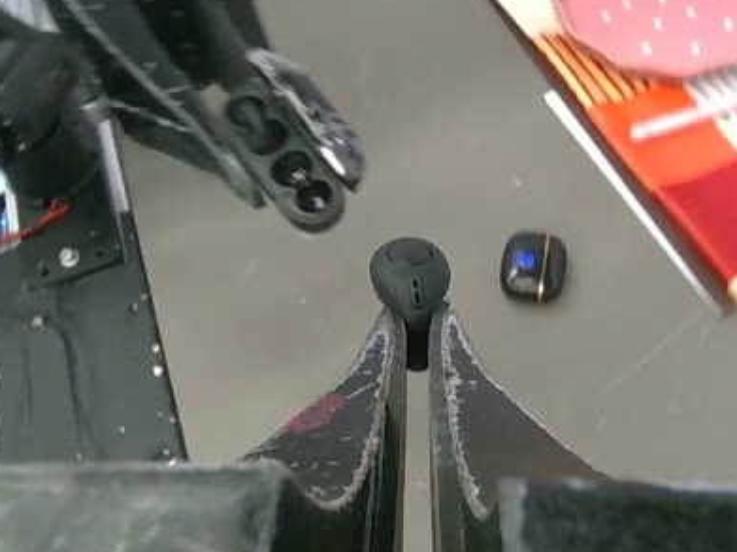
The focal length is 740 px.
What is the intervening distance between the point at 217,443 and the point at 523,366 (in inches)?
8.06

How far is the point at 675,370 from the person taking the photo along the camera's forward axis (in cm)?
47.1

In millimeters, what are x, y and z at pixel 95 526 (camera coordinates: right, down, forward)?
(-12, 11, 35)

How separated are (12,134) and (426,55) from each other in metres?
0.330

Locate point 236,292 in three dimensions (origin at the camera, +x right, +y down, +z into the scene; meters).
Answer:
(-0.094, 0.012, 0.546)

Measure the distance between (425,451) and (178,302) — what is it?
48.6 centimetres

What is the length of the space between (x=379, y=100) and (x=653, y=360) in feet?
1.005

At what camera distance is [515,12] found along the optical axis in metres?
0.642

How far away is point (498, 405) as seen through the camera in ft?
0.318

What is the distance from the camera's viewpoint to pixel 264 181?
28.7cm

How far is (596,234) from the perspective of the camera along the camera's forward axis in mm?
528

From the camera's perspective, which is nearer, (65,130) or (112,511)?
(112,511)

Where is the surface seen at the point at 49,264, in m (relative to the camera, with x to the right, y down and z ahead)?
(-0.234, -0.009, 0.569)

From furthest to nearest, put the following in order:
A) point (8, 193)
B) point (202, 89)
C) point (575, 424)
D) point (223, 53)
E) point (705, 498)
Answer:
1. point (8, 193)
2. point (575, 424)
3. point (202, 89)
4. point (223, 53)
5. point (705, 498)

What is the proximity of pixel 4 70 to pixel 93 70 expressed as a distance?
22.1 cm

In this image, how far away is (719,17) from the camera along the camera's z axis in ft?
1.970

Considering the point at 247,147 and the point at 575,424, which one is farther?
the point at 575,424

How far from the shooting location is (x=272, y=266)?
0.553 meters

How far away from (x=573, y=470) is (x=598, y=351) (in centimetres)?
43.1

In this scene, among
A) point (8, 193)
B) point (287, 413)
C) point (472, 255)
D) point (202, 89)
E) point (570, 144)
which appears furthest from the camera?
point (8, 193)

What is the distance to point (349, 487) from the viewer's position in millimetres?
70

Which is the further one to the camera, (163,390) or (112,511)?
(163,390)

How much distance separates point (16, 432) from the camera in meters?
0.510
